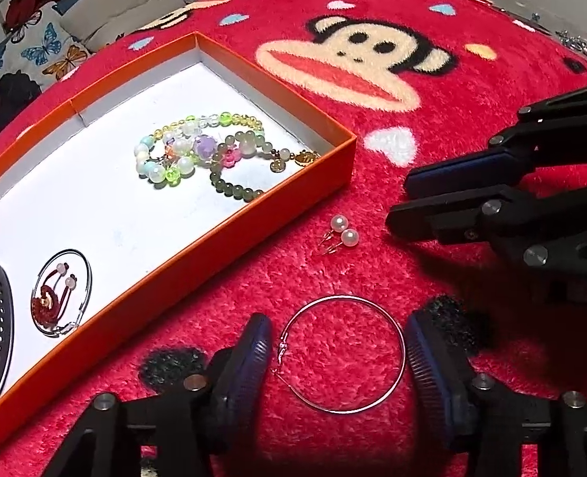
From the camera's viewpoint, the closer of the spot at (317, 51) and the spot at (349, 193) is the spot at (349, 193).
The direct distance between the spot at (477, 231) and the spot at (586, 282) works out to 0.05 metres.
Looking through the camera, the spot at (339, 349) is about 0.12 metres away.
